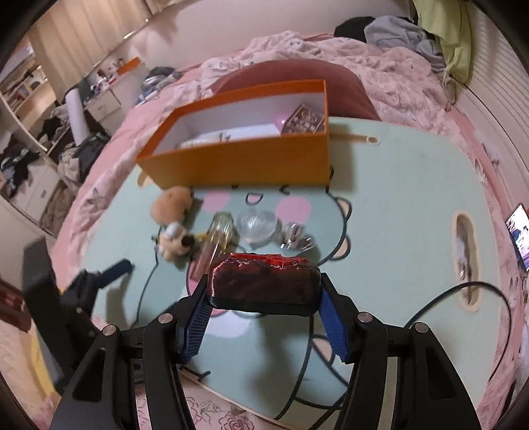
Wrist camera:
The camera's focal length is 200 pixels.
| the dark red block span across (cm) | 3 |
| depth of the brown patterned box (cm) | 22 |
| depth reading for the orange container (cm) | 20 |
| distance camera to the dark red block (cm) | 10 |
